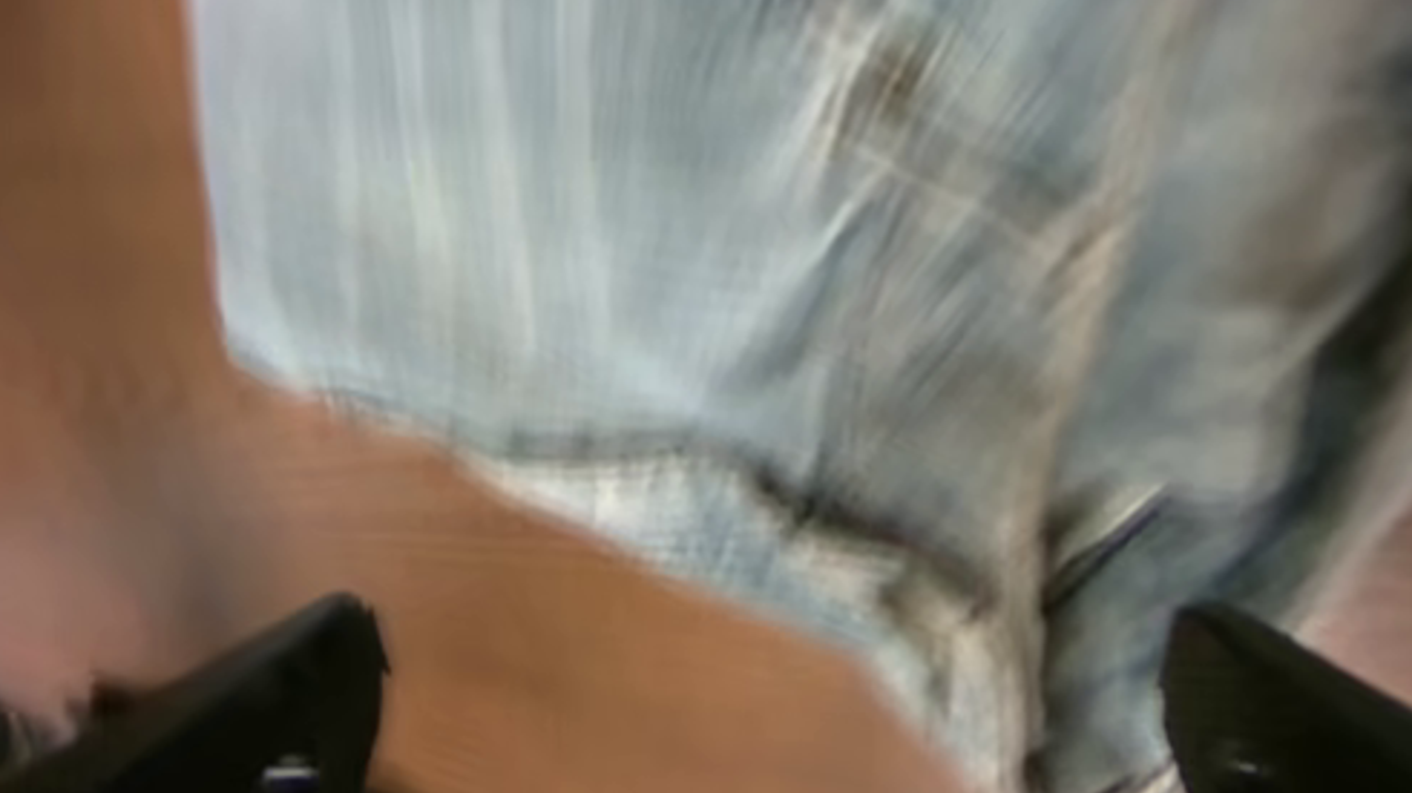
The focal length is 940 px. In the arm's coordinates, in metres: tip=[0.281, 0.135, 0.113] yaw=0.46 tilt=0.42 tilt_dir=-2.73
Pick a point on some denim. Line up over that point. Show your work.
Denim: pixel (936, 182)
Spot straight below the gripper: (1015, 258)
Gap right in the image ≈ -0.018 m
Gap up in the image ≈ 0.015 m
Image right, in the arm's axes = (cos(yaw), sin(yaw)) = (cos(0.46), sin(0.46)) = (0.896, 0.444)
Image up, in the arm's axes = (-sin(yaw), cos(yaw)) = (-0.444, 0.896)
Move = gap right × image right + gap up × image up = -0.018 × (0.896, 0.444) + 0.015 × (-0.444, 0.896) = (-0.023, 0.005) m
Goal = tip + move = (0.281, 0.135) + (-0.023, 0.005) = (0.258, 0.140) m
Length of the move = √((-0.023)² + 0.005²) = 0.024 m
Lined up already (within 0.02 m)? 0.024 ≥ 0.02, so no
